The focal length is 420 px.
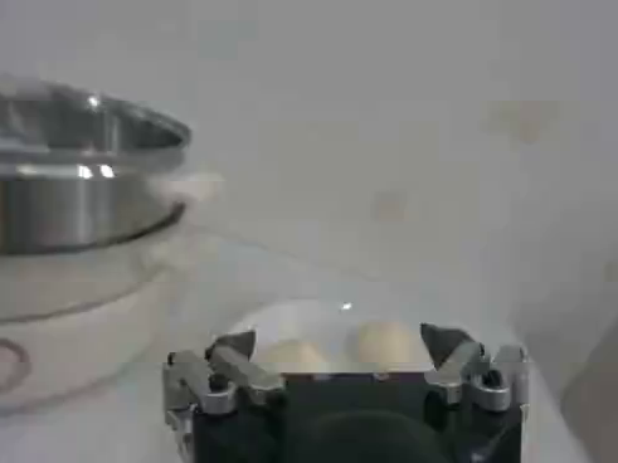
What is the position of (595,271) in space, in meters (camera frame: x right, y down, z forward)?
(0.497, 0.068, 0.697)

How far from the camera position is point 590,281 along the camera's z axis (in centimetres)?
70.5

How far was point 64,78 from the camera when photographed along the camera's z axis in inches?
28.52

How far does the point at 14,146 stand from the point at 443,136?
1.924ft

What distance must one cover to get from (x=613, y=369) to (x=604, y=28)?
0.591 meters

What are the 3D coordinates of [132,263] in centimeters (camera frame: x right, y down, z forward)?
(-15.1, 2.8, 36.2)

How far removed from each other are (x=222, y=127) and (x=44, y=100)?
27.3 cm

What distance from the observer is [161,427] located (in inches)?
14.42

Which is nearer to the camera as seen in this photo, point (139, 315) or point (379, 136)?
point (139, 315)

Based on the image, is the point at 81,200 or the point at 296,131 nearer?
the point at 81,200

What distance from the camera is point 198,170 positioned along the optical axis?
745 millimetres

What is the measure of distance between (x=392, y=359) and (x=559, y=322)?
42.3cm

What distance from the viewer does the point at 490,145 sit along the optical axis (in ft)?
2.163

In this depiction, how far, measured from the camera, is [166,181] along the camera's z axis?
36.1 cm

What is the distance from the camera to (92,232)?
0.319 meters

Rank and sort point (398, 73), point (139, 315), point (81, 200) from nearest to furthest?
point (81, 200) → point (139, 315) → point (398, 73)

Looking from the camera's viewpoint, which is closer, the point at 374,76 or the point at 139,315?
the point at 139,315

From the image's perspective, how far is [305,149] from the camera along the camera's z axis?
707mm

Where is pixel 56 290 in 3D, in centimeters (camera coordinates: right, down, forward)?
(-19.1, 4.4, 31.9)

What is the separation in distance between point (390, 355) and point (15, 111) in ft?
1.734

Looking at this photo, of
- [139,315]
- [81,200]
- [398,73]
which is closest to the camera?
[81,200]

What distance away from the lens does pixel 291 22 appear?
2.127 ft

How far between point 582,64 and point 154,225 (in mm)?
632
